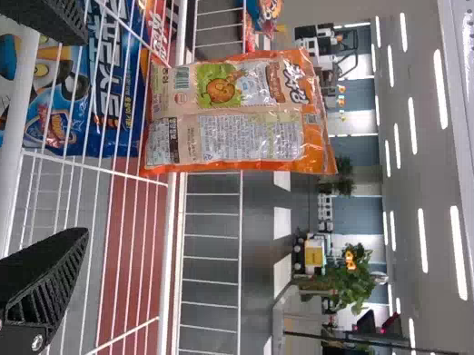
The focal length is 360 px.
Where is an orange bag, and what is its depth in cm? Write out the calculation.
Position in the image: (236, 114)
Endpoints: (149, 112), (324, 111)
Span in the image = sqrt((324 - 149)^2 + (112 - 111)^2) = 175 px
Physical span: about 20.4 cm
Depth = focal length * physical span / span in the image = 360 * 20.4 / 175 = 42.0 cm
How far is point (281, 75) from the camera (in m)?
0.429
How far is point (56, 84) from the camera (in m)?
0.425
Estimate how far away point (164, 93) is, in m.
0.408
